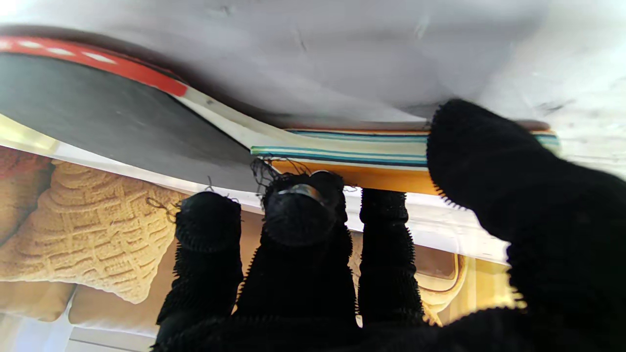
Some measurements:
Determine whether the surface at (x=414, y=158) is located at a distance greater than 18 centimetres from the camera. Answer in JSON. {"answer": false}
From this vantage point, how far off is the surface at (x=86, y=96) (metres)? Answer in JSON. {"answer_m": 0.098}
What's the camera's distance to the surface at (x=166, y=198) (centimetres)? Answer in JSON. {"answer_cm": 43.5}
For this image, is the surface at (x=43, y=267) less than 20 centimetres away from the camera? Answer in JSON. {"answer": false}
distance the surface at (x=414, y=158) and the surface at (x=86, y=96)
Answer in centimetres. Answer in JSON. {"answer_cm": 12.1}
